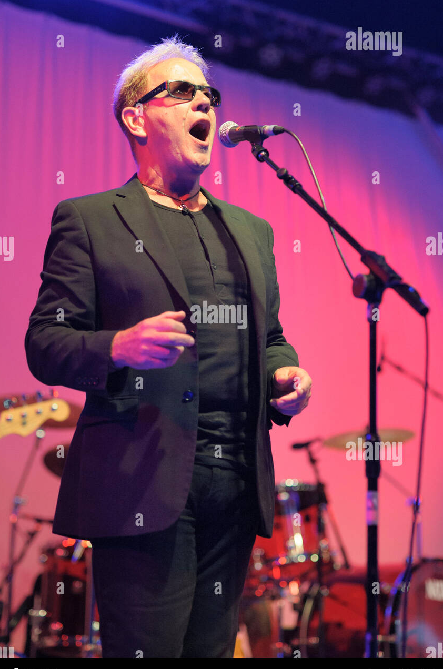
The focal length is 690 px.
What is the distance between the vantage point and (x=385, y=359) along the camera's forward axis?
5.22 metres

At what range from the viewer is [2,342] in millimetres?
4490

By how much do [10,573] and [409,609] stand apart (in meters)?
2.42

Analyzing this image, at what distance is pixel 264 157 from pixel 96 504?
1.06m

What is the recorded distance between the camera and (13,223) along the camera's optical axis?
4477mm

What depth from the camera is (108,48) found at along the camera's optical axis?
15.7 feet

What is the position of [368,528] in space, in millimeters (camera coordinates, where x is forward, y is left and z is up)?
(1750, -373, -495)

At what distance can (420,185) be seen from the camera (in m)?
5.59

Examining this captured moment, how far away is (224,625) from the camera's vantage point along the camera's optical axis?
64.1 inches

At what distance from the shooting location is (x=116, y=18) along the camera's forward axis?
484cm

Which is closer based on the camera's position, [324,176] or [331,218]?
[331,218]

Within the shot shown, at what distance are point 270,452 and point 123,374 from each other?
1.44 feet

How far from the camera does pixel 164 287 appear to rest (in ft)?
5.49

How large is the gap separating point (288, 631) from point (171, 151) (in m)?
4.03

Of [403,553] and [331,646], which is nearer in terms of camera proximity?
[331,646]

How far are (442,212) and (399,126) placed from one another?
0.78 m

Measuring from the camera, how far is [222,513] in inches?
63.9

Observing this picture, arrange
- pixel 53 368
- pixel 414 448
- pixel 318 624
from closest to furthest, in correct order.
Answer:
pixel 53 368 → pixel 318 624 → pixel 414 448

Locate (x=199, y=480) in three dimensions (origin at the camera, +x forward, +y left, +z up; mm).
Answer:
(1599, 52, -340)

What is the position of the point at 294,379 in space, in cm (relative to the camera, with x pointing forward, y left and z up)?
(170, -18, -11)

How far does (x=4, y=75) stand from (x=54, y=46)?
0.41 meters
